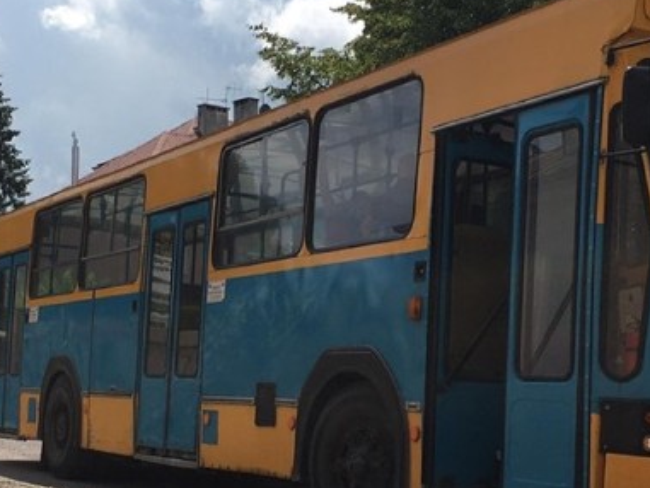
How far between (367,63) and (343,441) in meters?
14.2

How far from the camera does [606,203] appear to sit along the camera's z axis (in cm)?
642

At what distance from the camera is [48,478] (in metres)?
13.5

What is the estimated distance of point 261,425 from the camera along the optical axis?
9.46 metres

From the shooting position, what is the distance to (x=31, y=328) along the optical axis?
14.6 metres

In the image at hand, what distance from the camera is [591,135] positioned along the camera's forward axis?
6.63 m

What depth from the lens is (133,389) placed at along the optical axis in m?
11.7

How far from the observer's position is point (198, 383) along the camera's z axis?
10.5 metres

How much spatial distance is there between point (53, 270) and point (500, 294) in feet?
25.4

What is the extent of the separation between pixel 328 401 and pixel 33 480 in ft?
18.6

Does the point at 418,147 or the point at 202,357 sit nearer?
the point at 418,147

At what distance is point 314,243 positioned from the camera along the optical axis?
9.09m

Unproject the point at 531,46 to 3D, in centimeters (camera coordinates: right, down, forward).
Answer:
(125, -119, 721)

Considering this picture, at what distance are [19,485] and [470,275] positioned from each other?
5.98 m

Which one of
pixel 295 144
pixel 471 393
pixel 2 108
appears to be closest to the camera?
pixel 471 393

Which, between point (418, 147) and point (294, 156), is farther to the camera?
point (294, 156)

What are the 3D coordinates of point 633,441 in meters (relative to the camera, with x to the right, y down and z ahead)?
(1.59, 1.01, 6.04)

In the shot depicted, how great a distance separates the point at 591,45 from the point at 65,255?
8.60 m

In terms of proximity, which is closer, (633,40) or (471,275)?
(633,40)

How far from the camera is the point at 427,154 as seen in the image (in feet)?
26.2

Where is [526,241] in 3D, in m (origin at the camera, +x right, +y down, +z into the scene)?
(1.20, -0.01, 7.05)

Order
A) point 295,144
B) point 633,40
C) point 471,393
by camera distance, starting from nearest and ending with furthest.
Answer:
point 633,40 < point 471,393 < point 295,144

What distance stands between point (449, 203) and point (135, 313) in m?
4.92
